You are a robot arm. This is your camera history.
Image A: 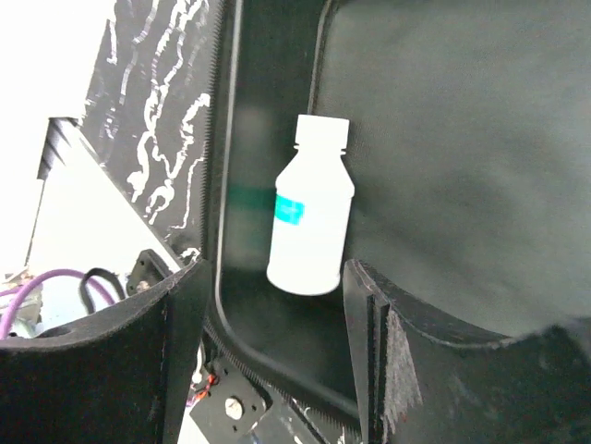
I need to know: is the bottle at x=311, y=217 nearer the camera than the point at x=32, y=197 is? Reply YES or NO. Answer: YES
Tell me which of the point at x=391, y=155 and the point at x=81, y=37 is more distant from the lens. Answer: the point at x=81, y=37
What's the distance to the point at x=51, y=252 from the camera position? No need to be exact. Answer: 498 millimetres
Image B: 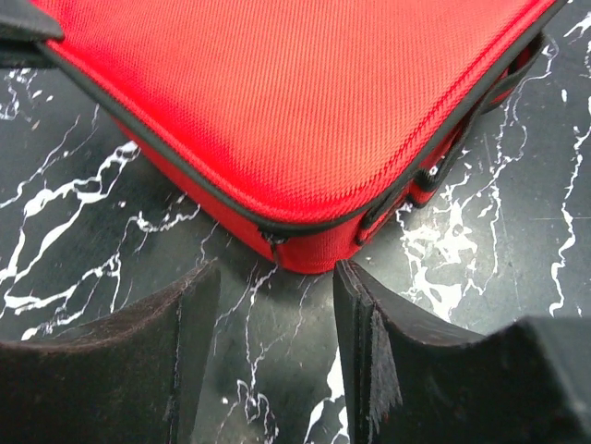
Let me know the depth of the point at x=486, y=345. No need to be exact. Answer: 42 millimetres
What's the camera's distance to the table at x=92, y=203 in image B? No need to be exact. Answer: 234 millimetres
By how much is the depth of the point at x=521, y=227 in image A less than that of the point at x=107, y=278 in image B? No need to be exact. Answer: 31 millimetres
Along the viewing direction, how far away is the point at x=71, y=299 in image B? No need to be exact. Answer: 213 millimetres
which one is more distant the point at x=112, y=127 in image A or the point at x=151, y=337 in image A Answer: the point at x=112, y=127 in image A
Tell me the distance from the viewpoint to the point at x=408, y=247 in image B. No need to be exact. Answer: 217 millimetres
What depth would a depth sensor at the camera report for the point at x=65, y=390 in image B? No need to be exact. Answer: 50 millimetres
